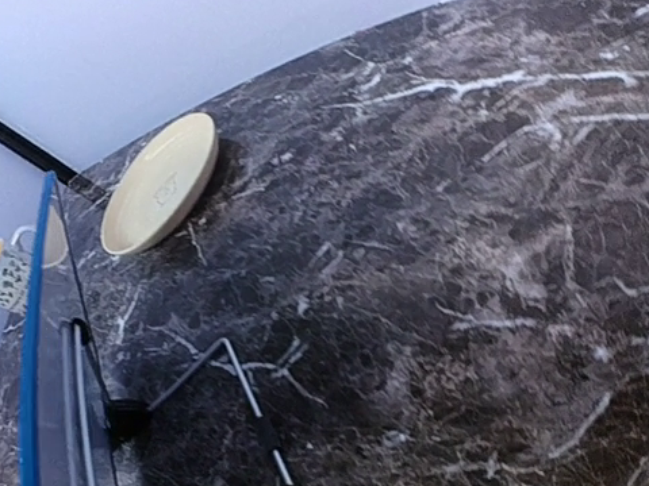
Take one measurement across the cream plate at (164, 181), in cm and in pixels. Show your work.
Actual size ≈ 19.4 cm
Opposite edges: (117, 255), (206, 114)
Size in pixels = √((206 - 117)² + (255 - 114)²) = 167 px
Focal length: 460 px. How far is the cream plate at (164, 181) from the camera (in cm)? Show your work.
Depth = focal length · actual size / size in pixels = 460 · 19.4 / 167 = 53.4 cm
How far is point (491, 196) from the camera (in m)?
0.26
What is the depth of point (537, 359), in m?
0.20
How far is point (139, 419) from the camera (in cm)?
37.5
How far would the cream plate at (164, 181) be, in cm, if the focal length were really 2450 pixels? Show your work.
Depth = focal length · actual size / size in pixels = 2450 · 19.4 / 167 = 284.6 cm
